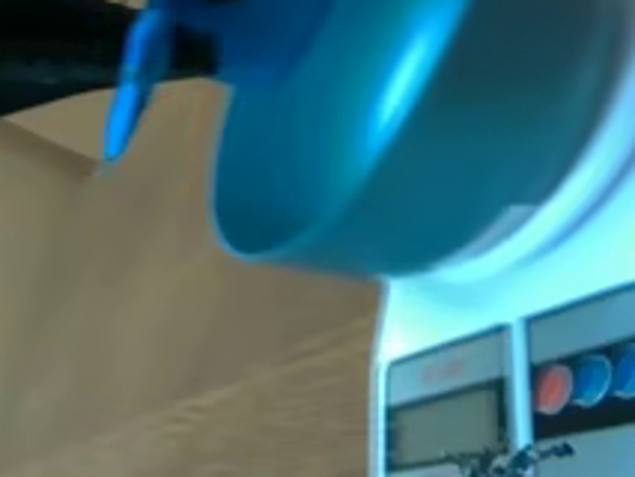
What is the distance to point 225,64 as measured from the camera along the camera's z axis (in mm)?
253

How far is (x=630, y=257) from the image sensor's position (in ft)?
0.997

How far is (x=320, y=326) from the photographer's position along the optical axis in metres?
0.486

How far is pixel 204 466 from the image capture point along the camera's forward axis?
53.9 cm

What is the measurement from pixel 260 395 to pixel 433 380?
0.172 metres

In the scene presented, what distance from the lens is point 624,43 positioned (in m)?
0.313

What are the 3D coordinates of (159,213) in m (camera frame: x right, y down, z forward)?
(-0.130, -0.020, 0.787)

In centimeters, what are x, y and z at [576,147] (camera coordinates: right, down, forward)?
(7.3, -2.8, 31.0)

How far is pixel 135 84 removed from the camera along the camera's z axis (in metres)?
0.210

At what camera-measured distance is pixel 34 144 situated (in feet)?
3.512

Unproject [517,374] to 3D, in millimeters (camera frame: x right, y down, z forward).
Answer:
(58, 41, 329)

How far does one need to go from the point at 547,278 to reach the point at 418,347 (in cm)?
6.3

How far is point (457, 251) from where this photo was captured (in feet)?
1.038

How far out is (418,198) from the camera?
0.961 feet
